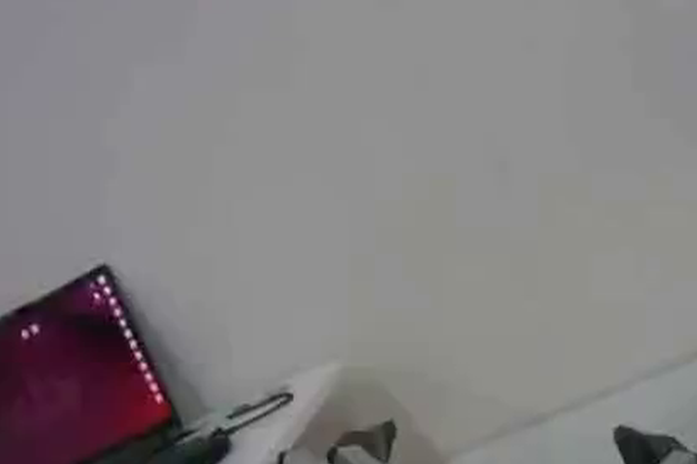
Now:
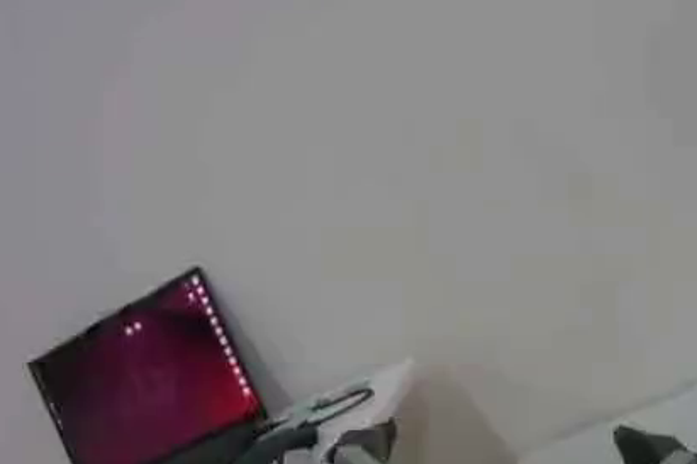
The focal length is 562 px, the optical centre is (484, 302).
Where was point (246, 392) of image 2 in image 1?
[158, 399]
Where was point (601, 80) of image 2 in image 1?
[528, 78]
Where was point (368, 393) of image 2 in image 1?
[288, 398]
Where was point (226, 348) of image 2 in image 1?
[136, 352]
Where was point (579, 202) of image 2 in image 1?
[507, 201]
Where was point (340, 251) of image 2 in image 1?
[259, 249]
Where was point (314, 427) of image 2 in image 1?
[227, 435]
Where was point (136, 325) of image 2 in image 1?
[33, 328]
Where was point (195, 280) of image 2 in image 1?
[102, 279]
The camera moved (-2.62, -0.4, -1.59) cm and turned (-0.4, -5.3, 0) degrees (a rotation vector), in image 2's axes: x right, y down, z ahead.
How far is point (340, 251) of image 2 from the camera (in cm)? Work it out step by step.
In image 1: (259, 249)
Lens distortion: small
Without the rotation = (259, 249) rotated by (0.4, 5.3, 0) degrees = (317, 247)
Parallax in x = 317 - 340 = -23 px
Pixels from centre = 317 - 484 = -167 px
Depth = (focal length * move right - pixels from centre * move ahead) / parallax = (562 * (-2.62) - (-167) * (-1.59)) / (-23) = (-1472.44 - 265.53) / (-23) = -1737.97 / (-23) = 75.6 cm
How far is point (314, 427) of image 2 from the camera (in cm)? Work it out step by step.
In image 1: (227, 435)
Lens distortion: small
Without the rotation = (227, 435) rotated by (0.4, 5.3, 0) degrees = (288, 426)
Parallax in x = 288 - 314 = -26 px
Pixels from centre = 288 - 484 = -196 px
Depth = (focal length * move right - pixels from centre * move ahead) / parallax = (562 * (-2.62) - (-196) * (-1.59)) / (-26) = (-1472.44 - 311.64) / (-26) = -1784.08 / (-26) = 68.6 cm
